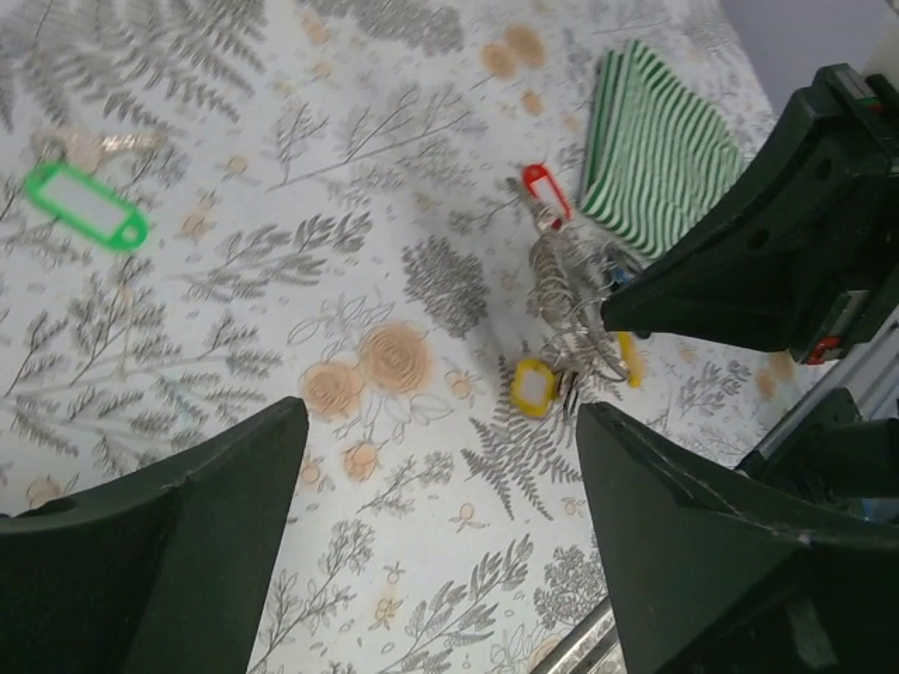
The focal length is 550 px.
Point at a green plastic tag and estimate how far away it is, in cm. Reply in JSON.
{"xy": [61, 190], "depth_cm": 22.9}
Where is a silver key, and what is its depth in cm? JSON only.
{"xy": [86, 150], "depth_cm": 24.0}
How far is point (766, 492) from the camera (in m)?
0.085
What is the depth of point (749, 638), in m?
0.066
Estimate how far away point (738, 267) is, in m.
0.220
